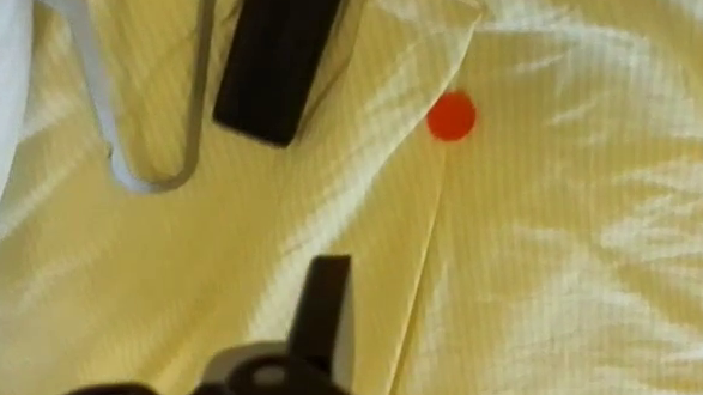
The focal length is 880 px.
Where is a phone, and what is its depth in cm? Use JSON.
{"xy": [291, 17], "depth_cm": 52.1}
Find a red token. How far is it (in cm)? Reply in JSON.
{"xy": [452, 116], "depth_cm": 57.1}
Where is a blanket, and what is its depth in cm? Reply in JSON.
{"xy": [616, 222], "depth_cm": 61.3}
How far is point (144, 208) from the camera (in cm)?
61.4
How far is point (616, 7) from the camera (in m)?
0.504
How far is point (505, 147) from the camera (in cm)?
58.1
